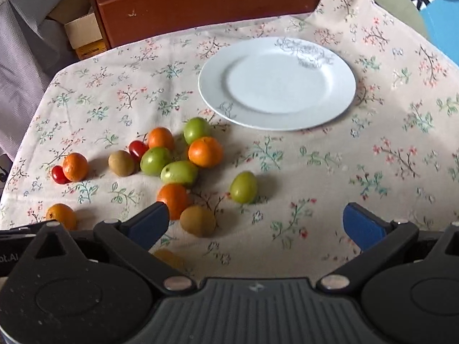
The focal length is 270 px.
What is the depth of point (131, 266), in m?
0.061
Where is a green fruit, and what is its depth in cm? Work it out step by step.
Position in the image: (244, 187)
Opposite edges: (243, 171), (243, 204)
Span in the image = 204 - 171 = 33 px
Physical span ~ 2.9 cm
Distance from the camera = focal length * physical span / span in the image = 270 * 2.9 / 33 = 23.7 cm
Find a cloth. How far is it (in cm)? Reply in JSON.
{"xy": [385, 188], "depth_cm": 23.7}
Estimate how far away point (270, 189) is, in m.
0.246
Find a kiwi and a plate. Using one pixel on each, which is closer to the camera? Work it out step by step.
Kiwi: pixel (197, 221), depth ~ 20.4 cm
Plate: pixel (342, 80), depth ~ 33.8 cm
Depths: 20.4 < 33.8
Answer: kiwi
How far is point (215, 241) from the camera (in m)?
0.213
